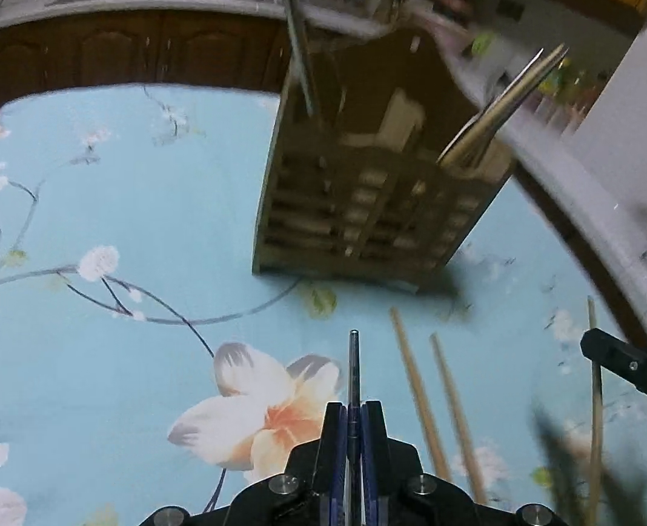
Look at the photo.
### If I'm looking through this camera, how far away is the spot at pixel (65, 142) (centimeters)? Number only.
31.2

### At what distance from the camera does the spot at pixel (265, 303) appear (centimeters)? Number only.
24.5

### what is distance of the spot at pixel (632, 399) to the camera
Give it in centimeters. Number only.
28.8

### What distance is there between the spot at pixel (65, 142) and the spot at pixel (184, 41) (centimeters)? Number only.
86.3

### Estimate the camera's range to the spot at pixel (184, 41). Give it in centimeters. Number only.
95.1

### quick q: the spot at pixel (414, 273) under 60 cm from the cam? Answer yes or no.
yes

